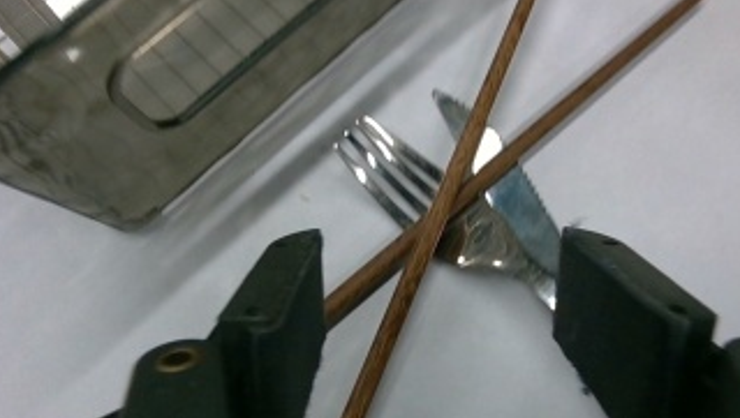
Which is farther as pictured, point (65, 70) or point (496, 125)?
point (496, 125)

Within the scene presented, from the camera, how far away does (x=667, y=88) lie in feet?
0.54

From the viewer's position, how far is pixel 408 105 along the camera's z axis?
17.4 cm

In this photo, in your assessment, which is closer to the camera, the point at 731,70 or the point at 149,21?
the point at 149,21

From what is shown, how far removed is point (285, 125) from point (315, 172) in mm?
20

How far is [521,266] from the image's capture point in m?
0.15

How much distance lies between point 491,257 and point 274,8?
118mm

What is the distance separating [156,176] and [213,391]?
0.11 m

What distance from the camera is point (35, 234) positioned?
0.573 feet

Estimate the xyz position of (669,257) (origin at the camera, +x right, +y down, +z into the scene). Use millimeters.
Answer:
(93, 15, 150)

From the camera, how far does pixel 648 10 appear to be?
175mm

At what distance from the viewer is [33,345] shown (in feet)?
0.53

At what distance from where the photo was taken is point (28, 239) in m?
0.17

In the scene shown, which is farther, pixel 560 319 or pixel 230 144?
pixel 230 144

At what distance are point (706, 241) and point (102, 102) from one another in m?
0.17

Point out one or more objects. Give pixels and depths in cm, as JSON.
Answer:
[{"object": "fork", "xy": [401, 178], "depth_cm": 16.5}]

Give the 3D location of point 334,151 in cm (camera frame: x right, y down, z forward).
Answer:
(-1.2, -1.9, 17.2)

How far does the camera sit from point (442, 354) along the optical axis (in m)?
0.15
